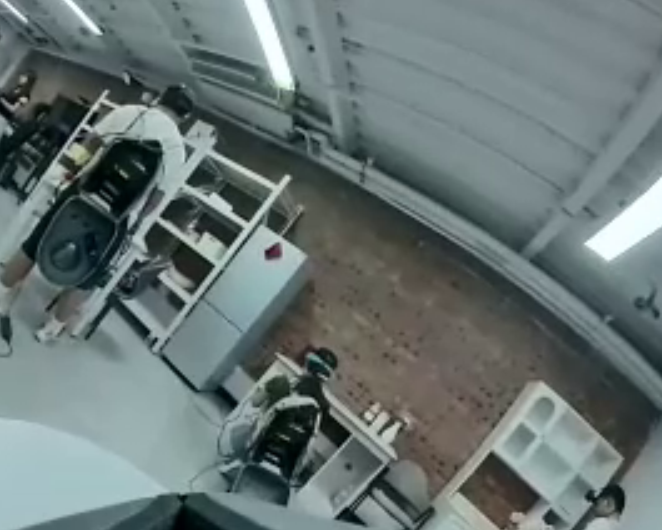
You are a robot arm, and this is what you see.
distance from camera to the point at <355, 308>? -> It's 384.2 centimetres away.
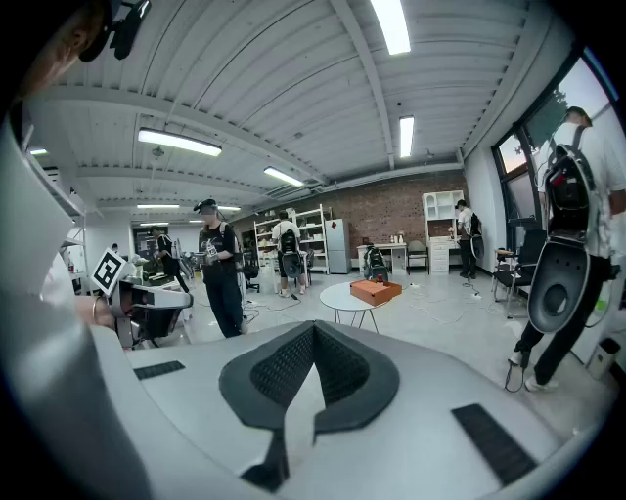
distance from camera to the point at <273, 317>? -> It's 211.2 centimetres away.
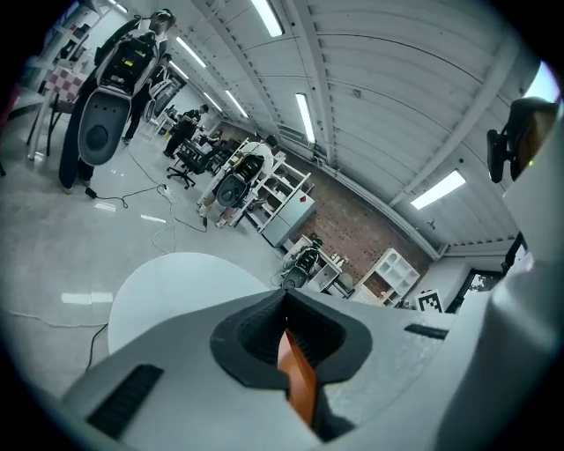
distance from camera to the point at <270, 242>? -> It's 342.7 centimetres away.
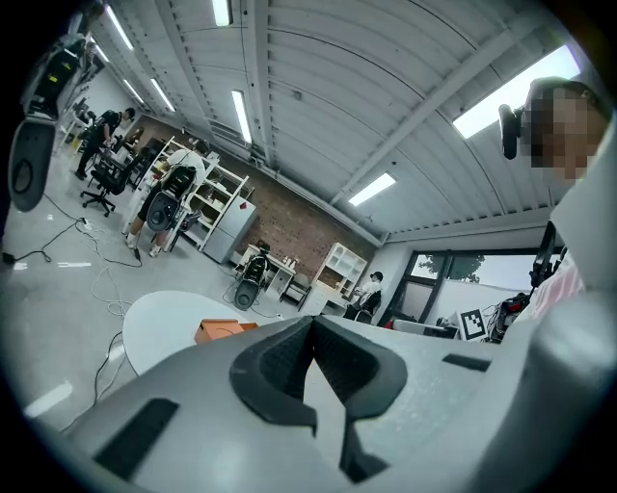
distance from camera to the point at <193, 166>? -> It's 137.1 centimetres away.
